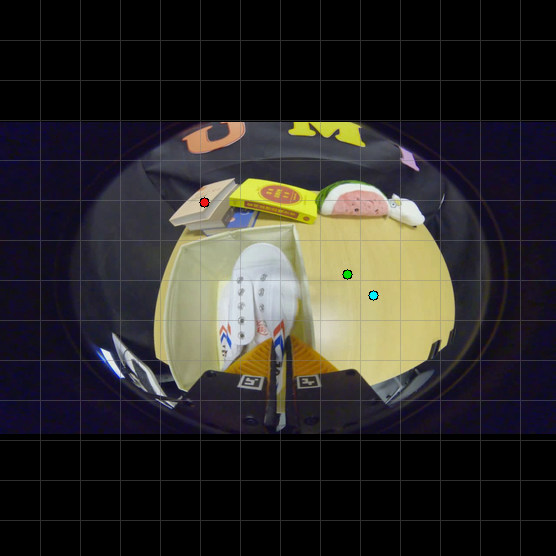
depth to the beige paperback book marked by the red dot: 0.312 m
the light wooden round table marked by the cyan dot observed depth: 0.291 m
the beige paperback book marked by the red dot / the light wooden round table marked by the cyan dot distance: 0.565 m
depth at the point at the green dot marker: 0.322 m
